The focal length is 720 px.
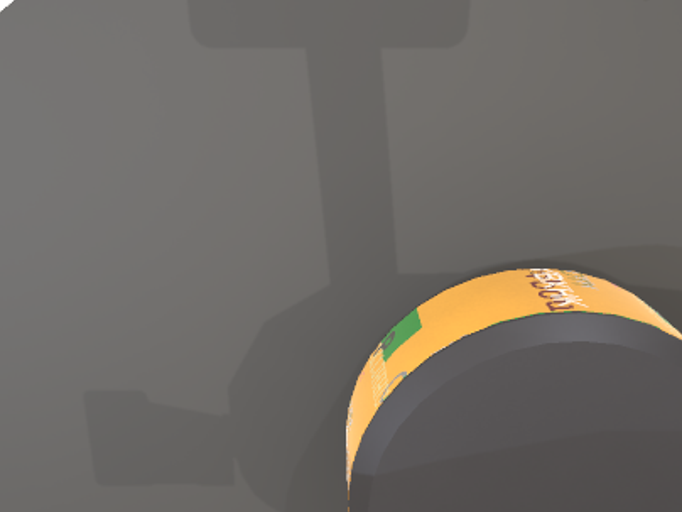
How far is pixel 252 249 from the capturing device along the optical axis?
16.4 cm

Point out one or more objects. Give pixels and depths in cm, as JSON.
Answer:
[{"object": "can", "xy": [541, 457], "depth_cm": 14.1}]

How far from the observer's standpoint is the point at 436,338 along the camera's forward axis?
14.4cm

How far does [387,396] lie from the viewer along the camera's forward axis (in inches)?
5.61

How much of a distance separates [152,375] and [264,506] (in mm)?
46

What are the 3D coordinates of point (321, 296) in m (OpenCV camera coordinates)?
(-0.005, 0.010, 0.168)

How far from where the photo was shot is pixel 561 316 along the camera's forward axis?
0.447 feet

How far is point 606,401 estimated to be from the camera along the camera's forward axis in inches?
5.42

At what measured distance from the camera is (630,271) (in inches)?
6.57

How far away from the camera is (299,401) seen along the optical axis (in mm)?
176

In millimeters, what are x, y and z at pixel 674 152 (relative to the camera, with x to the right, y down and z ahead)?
(72, -22, 159)

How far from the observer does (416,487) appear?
0.14 m
